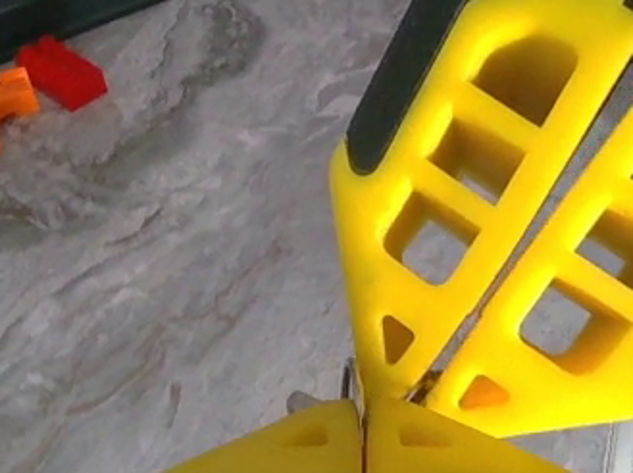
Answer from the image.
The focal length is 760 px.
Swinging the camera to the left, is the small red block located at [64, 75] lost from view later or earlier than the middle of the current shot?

later

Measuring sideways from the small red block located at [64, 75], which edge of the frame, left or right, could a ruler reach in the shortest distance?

left

